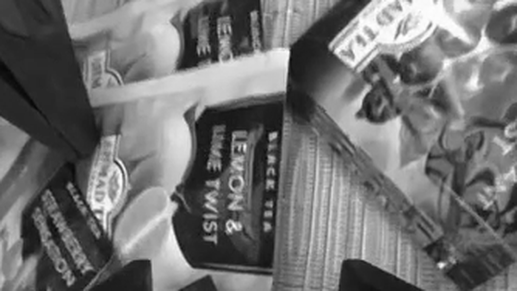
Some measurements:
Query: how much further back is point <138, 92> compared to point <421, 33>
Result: 33 mm
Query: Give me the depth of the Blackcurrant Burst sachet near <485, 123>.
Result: 112 mm
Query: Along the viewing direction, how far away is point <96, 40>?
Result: 177 mm
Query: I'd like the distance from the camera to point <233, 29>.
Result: 151 mm
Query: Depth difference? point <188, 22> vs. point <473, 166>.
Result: 51 mm
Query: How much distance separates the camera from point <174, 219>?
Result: 136 mm
